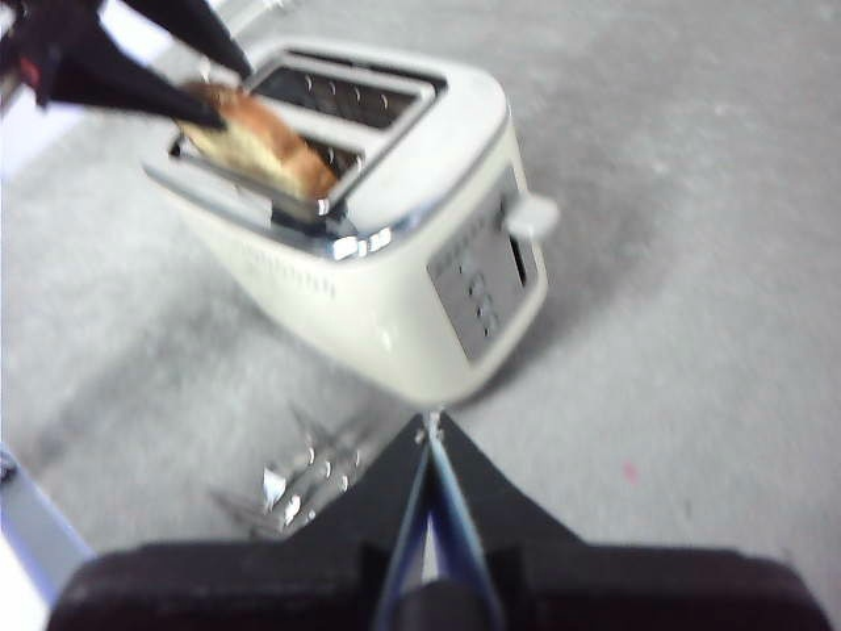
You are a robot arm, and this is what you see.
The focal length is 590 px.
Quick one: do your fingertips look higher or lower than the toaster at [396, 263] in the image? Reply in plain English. In the image, the fingertips appear lower than the toaster at [396, 263].
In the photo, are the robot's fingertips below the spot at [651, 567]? No.
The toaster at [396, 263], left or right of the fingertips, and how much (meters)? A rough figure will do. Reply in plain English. The off-center distance of the toaster at [396, 263] from the gripper centerline is 0.02 meters to the left.
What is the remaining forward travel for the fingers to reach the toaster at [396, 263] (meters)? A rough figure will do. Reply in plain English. The forward distance from the fingertips along the approach axis to the toaster at [396, 263] is 0.18 meters.
